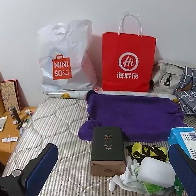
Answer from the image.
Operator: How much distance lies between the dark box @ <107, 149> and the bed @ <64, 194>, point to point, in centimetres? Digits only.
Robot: 15.7
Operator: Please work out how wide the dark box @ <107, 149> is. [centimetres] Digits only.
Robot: 7.7
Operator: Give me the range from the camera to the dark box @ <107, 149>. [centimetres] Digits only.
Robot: 29.8
